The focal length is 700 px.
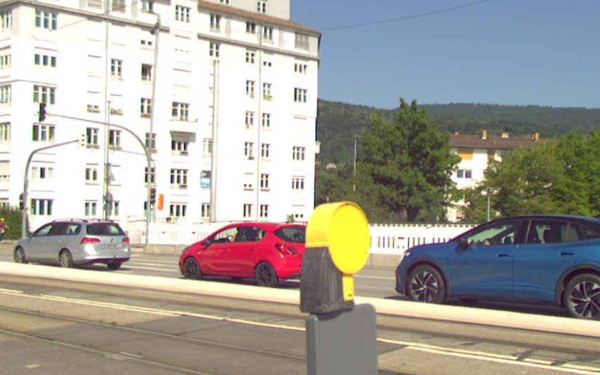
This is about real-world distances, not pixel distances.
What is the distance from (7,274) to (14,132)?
3823 cm

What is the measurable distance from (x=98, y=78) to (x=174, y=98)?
6.80 metres

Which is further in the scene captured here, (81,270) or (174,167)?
(174,167)

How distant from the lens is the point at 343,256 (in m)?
24.3

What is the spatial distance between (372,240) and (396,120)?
91.6ft

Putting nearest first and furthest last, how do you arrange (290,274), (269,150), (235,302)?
(235,302) → (290,274) → (269,150)

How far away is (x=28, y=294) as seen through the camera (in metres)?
12.3

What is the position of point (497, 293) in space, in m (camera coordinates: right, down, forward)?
(3.18, 1.65, 11.16)

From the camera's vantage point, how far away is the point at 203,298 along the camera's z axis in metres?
11.9

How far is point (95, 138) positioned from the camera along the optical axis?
5994cm

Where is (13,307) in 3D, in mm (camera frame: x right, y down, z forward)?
(-4329, 1763, 10481)

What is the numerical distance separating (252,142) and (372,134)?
15.5 metres

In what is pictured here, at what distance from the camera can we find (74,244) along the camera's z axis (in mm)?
19749

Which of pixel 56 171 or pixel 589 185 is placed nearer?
pixel 56 171

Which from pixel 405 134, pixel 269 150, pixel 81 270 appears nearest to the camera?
pixel 81 270

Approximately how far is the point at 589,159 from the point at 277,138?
92.6ft

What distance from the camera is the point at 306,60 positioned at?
69107mm

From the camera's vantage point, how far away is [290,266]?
15.0 meters

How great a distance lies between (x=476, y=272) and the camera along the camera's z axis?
11382mm

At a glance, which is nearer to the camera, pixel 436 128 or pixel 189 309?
pixel 189 309

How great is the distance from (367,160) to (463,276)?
4013 centimetres

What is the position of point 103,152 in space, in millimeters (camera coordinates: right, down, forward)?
(-15799, -2760, 55889)

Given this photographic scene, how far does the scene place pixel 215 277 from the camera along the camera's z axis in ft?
54.4
